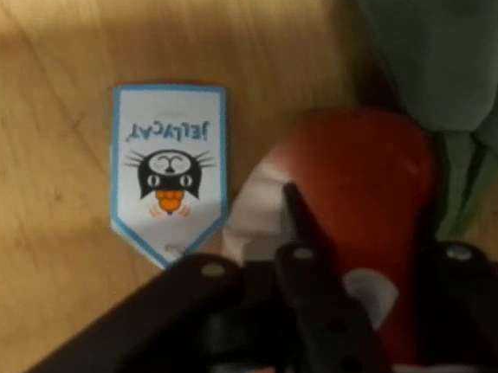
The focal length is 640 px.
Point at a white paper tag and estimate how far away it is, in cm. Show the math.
Position in the image: (167, 115)
Endpoints: (112, 176), (225, 176)
Apparent size = 225 - 112 = 113 px
Actual size: about 3.3 cm
Depth = focal length * actual size / apparent size = 640 * 3.3 / 113 = 18.7 cm
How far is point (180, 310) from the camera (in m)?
0.107
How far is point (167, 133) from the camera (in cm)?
18.3
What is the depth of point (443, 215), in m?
0.151
